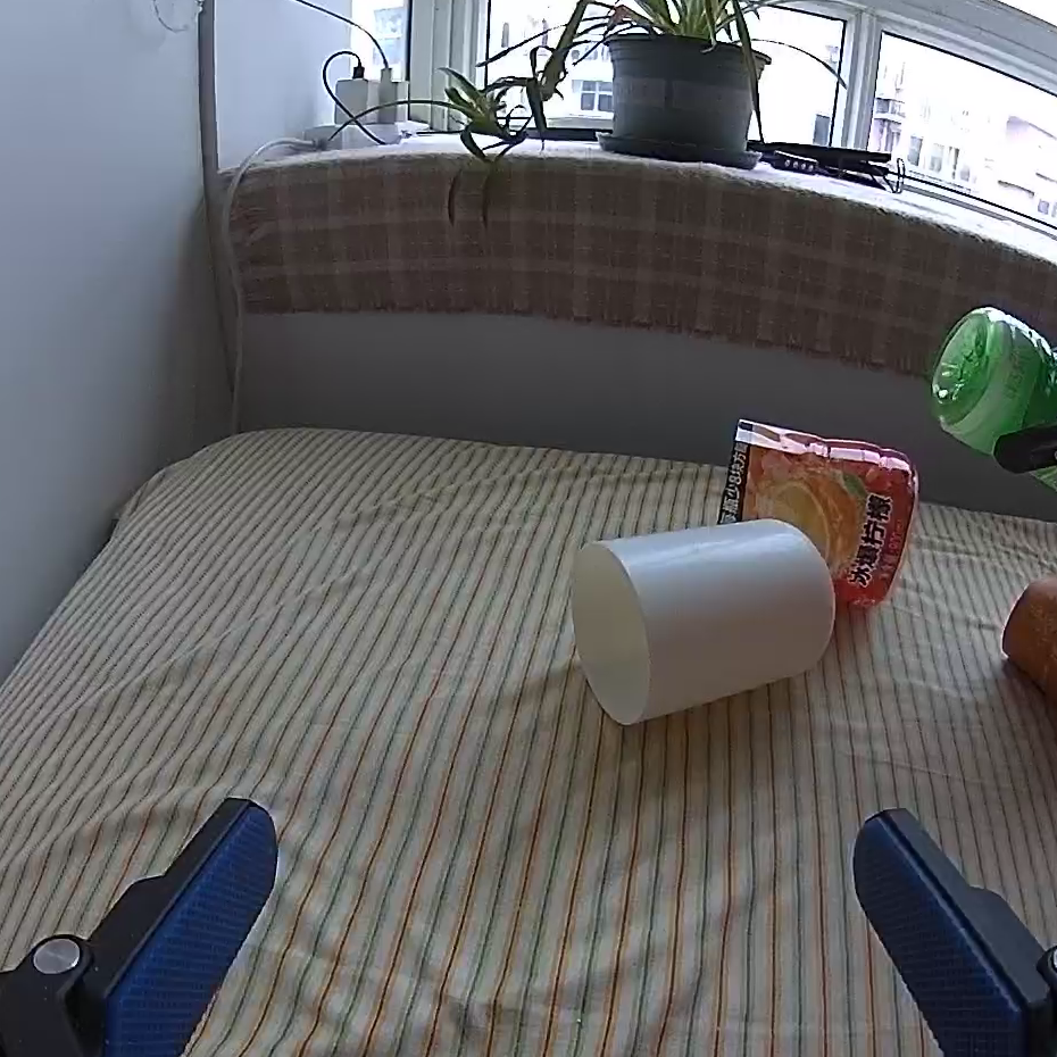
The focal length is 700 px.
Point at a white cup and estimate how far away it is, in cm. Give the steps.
Pixel: (698, 621)
Edges: (691, 527), (714, 701)
Size in pixels = sqrt((714 - 691)^2 + (701 - 527)^2) = 176 px
Real size: about 6.9 cm
Depth = focal length * real size / size in pixels = 700 * 6.9 / 176 = 27.4 cm
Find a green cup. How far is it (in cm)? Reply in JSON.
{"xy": [1022, 399], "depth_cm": 23.3}
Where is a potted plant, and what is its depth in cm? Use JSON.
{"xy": [681, 86], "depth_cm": 45.6}
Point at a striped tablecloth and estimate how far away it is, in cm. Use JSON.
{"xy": [442, 916], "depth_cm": 22.0}
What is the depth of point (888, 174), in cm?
69.8
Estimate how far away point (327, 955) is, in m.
0.203
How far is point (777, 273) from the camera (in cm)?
46.6
